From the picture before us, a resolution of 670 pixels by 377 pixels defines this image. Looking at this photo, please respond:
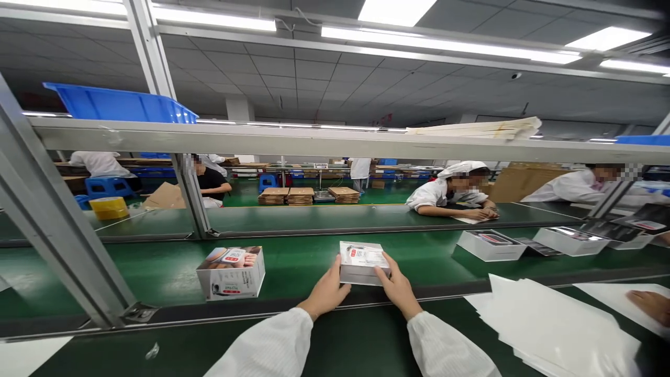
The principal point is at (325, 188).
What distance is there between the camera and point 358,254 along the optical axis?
1.578 feet

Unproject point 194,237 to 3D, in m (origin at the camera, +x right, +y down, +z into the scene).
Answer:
(-0.537, 0.266, 0.678)

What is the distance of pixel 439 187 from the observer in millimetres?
1133

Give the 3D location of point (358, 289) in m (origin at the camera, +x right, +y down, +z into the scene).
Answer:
(0.091, 0.358, 0.444)

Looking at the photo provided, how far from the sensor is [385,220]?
1.26m

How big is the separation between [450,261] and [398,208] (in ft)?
1.75

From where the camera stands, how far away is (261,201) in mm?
3067

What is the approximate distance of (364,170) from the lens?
3359 mm

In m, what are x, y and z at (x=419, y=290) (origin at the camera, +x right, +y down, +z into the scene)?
(0.330, 0.463, 0.568)

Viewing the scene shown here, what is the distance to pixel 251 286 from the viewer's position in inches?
15.69

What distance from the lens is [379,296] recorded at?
42.4 cm

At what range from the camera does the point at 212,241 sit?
700 mm

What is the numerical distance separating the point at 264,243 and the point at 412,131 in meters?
0.73

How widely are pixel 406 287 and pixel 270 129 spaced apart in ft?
1.74

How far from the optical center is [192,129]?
269mm

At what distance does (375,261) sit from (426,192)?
884mm
